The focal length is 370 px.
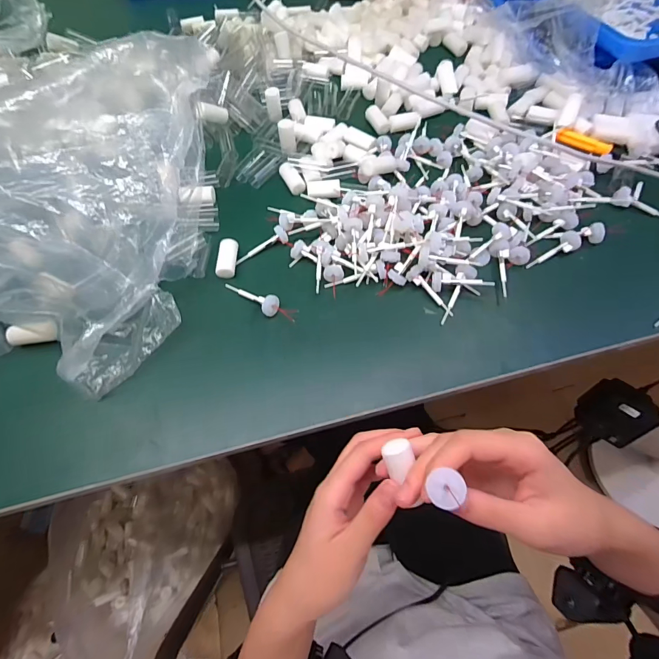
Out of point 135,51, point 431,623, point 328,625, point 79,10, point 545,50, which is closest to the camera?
point 135,51

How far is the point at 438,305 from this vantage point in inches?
15.26

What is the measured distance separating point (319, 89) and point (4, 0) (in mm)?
608

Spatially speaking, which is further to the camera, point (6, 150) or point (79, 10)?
point (79, 10)

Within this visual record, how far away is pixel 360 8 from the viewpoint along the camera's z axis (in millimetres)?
601

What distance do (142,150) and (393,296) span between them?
28.7 centimetres

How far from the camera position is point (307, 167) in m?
0.473

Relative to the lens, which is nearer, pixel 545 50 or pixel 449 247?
pixel 449 247

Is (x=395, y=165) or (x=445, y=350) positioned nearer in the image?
(x=445, y=350)

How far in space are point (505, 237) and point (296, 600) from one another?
384mm

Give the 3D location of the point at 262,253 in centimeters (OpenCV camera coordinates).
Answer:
(-7.8, -8.8, 42.8)

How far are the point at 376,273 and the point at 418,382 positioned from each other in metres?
0.121

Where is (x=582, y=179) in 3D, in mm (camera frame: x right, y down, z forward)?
(292, -175, 437)

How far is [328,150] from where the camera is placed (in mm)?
464

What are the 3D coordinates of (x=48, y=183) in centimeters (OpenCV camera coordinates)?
(-25.4, -13.2, 33.0)

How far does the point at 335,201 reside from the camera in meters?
0.448

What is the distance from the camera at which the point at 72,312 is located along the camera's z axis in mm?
353

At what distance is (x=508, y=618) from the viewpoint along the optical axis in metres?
0.428

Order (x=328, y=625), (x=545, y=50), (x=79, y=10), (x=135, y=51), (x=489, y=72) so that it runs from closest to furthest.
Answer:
(x=135, y=51)
(x=328, y=625)
(x=545, y=50)
(x=489, y=72)
(x=79, y=10)

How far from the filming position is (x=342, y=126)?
501mm

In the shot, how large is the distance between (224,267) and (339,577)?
302mm

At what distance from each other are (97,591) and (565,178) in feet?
3.157

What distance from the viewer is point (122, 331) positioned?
0.376 meters
